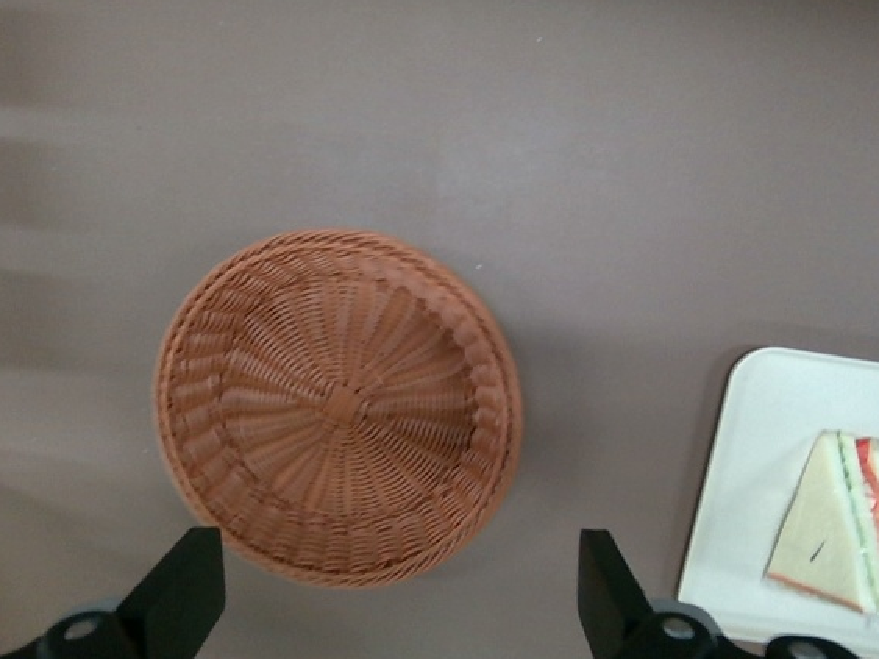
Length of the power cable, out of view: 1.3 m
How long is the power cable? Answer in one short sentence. The power cable is 1.3 m long.
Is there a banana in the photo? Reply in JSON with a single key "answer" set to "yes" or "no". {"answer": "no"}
The basket located at (338, 406) on the left side of the tool? Return JSON. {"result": true}
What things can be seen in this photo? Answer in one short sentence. A round wicker basket, a sandwich on a white tray, and two black gripper fingers are on view against a grey surface.
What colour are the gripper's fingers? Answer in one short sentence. The gripper's fingers are black.
